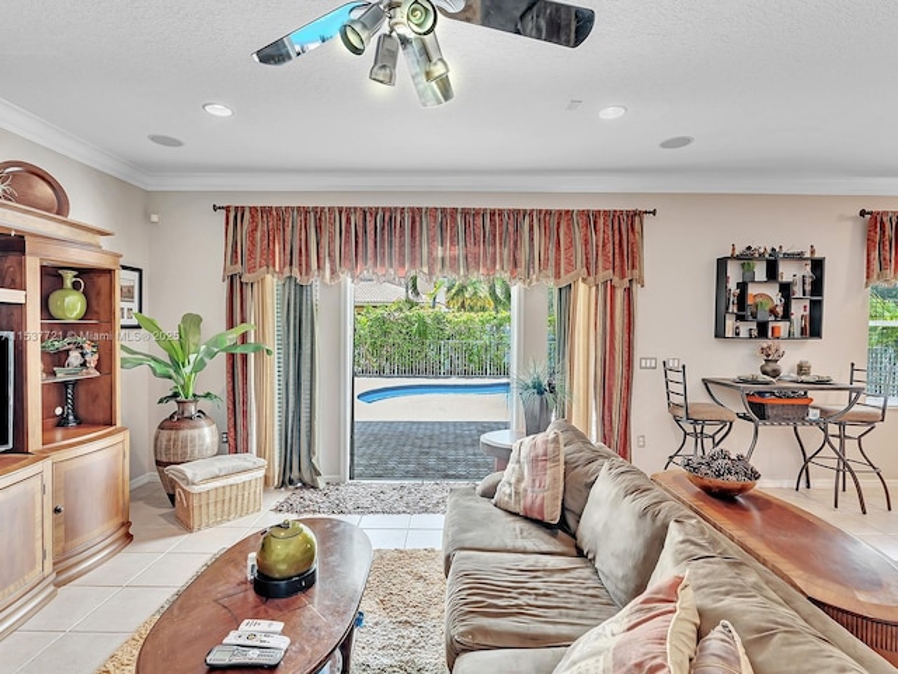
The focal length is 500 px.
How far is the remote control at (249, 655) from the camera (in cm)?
151.1
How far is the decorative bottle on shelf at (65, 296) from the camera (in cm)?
328.5
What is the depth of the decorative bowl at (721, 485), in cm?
274.8
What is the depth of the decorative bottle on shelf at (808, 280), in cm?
447.7
